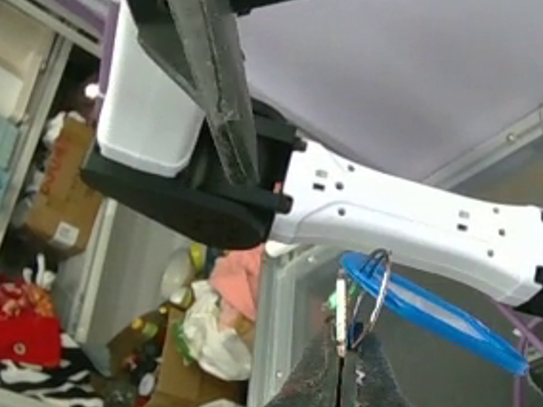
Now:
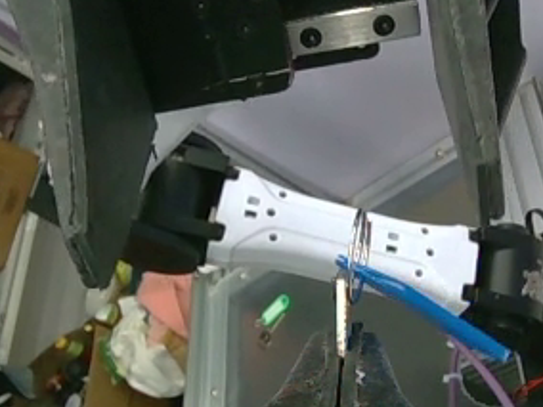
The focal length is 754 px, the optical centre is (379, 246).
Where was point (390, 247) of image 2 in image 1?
[461, 225]
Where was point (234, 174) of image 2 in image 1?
[301, 146]
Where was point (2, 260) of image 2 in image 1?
[84, 242]
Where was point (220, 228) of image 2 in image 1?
[288, 200]
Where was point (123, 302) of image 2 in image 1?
[196, 286]
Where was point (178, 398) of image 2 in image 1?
[246, 381]
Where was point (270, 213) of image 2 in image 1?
[338, 186]
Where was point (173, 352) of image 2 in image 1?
[242, 336]
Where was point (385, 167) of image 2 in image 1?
[455, 151]
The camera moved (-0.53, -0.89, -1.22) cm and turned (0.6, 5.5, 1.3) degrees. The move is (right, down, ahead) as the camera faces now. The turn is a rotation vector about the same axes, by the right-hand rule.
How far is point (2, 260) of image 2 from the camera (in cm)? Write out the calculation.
Same point in image 1: (84, 242)
Lens distortion: small
Corrected for the turn = (84, 242) rotated by (-0.6, -5.5, -1.3) degrees = (-3, 258)
Disparity in x = -3 - 2 = -5 px, too small to triangulate
Depth by eye ≈ 222.7 cm
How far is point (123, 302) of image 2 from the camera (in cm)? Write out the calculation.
Same point in image 1: (196, 286)
Lens distortion: small
Corrected for the turn = (196, 286) rotated by (-0.6, -5.5, -1.3) degrees = (118, 300)
Disparity in x = 118 - 123 = -5 px, too small to triangulate
Depth by eye ≈ 221.1 cm
